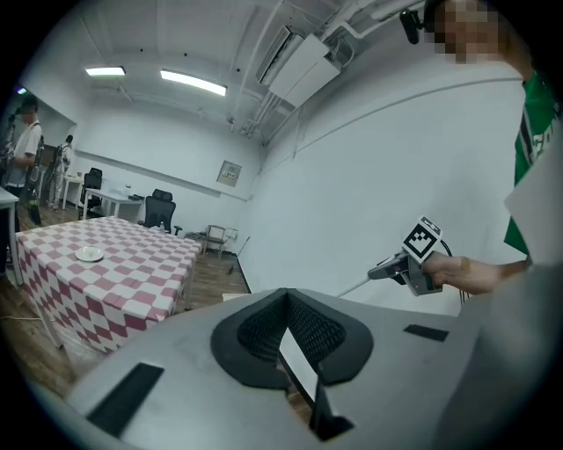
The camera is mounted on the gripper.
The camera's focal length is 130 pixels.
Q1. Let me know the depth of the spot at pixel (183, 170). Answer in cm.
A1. Maybe 240.0 centimeters.

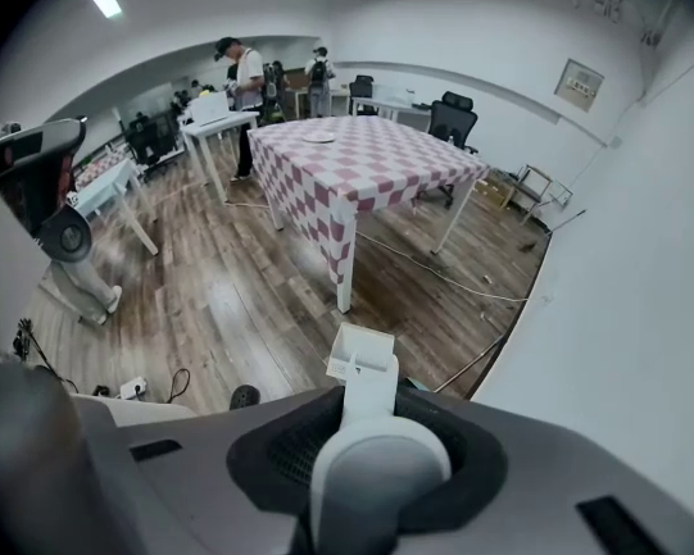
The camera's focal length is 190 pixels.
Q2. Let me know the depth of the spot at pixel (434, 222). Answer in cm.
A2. Maybe 168.0 centimeters.

